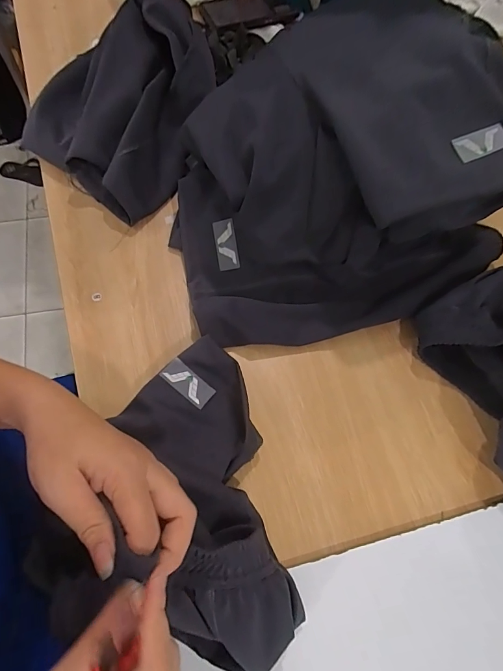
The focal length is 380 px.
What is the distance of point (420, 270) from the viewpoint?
0.474 metres

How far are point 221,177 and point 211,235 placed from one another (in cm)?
7.6

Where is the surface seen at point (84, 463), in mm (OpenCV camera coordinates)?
(-98, 76, 212)

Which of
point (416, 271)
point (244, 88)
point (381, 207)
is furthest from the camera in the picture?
point (416, 271)

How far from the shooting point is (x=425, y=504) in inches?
14.70

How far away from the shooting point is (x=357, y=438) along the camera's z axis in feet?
1.320

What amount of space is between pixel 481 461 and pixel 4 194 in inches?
71.22

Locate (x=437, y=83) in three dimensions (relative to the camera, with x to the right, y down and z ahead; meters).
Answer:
(0.173, -0.234, 0.391)

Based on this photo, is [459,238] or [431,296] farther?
[459,238]

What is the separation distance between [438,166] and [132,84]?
38.9 cm

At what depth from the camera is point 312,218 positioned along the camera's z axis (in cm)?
39.8

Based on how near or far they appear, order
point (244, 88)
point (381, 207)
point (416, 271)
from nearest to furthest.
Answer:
point (381, 207) < point (244, 88) < point (416, 271)

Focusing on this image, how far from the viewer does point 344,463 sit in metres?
0.388

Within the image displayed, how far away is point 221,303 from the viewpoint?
428 millimetres

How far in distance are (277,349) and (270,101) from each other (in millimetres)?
243

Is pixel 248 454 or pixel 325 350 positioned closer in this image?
pixel 248 454

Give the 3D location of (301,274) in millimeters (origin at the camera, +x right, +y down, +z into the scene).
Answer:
(57, -68, 451)

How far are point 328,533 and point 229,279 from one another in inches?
11.58

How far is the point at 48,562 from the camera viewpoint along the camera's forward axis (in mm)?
293

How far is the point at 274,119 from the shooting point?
0.382 meters

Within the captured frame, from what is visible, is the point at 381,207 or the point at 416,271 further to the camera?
the point at 416,271

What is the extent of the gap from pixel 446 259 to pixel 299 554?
0.369 m

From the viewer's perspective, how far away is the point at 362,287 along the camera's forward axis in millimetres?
460
